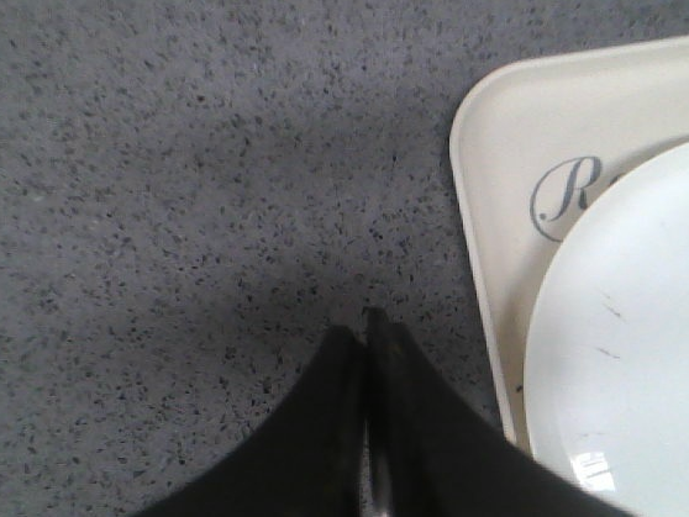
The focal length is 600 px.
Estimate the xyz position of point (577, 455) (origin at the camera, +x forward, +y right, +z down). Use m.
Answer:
(0.213, 0.081, 0.068)

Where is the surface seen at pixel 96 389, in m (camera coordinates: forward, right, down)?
(0.223, -0.088, 0.046)

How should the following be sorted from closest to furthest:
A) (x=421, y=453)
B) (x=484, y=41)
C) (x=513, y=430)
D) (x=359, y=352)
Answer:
(x=421, y=453), (x=359, y=352), (x=513, y=430), (x=484, y=41)

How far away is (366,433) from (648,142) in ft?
0.574

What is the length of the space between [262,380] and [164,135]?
4.00 inches

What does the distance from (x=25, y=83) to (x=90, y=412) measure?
5.12 inches

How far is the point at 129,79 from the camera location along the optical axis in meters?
0.240

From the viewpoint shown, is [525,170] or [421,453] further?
[525,170]

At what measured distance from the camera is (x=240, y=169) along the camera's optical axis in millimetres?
234

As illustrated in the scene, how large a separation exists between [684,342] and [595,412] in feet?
0.136

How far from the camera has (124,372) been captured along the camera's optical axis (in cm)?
22.4

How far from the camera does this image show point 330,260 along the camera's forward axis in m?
0.228

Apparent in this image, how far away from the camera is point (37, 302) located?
0.229 metres

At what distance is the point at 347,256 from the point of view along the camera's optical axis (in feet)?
0.749

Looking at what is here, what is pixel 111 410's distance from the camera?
22.2cm

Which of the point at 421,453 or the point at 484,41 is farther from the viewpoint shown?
the point at 484,41

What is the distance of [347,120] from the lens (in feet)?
0.774

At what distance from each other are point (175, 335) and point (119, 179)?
0.064 meters

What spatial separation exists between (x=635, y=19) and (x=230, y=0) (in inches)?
6.40

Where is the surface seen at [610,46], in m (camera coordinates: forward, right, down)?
(0.234, 0.105, -0.084)

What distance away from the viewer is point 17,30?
9.63 inches

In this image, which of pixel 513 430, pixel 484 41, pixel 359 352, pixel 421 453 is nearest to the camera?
pixel 421 453

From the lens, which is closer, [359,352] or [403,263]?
[359,352]
